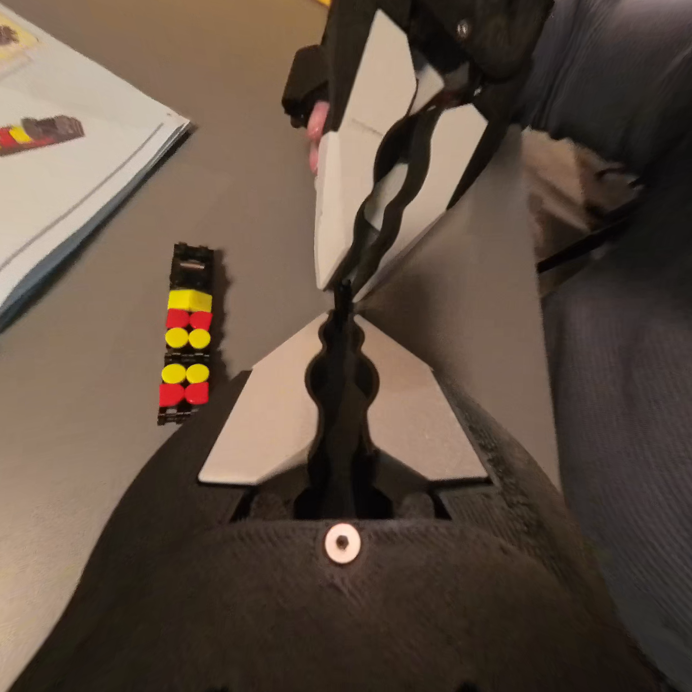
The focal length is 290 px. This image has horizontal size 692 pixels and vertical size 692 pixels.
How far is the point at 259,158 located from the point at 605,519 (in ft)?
0.977

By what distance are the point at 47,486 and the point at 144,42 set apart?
219 mm

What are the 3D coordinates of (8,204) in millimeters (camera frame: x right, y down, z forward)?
(-124, -52, 107)

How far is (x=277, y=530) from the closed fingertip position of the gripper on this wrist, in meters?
0.112

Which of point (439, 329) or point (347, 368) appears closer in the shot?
point (347, 368)

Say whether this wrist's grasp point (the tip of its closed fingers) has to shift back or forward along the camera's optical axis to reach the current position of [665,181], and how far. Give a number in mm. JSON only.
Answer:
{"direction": "forward", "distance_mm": 69}

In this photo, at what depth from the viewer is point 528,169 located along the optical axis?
183.6cm

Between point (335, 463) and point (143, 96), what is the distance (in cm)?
20.5

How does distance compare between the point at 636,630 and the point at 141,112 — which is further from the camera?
the point at 636,630

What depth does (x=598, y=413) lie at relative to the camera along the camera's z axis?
7.69 inches

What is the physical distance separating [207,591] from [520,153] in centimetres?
42.3

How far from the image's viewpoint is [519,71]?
5.19 inches

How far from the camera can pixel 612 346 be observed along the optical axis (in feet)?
0.677

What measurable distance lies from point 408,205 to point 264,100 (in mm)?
127

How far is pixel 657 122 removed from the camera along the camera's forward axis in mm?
226

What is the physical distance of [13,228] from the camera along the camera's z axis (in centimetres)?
10.5

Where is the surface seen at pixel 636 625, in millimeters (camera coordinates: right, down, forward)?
(164, 158, 164)

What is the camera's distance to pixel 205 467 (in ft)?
0.217

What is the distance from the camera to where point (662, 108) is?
8.67 inches

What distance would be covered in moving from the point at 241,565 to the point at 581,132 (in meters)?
0.408

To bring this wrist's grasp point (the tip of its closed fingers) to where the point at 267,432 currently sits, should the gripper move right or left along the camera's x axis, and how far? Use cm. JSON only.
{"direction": "left", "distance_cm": 2.0}

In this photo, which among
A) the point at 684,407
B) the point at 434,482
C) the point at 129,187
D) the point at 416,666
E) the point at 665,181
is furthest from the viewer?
the point at 665,181

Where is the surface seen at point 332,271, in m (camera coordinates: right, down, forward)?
(-0.006, -0.036, 0.139)

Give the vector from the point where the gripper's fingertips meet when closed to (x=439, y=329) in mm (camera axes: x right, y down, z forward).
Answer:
(62, 4, 41)

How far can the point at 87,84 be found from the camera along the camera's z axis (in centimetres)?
13.5

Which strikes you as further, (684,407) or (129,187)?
(684,407)

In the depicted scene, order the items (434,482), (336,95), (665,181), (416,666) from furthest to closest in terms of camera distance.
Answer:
(665,181) > (336,95) > (434,482) > (416,666)
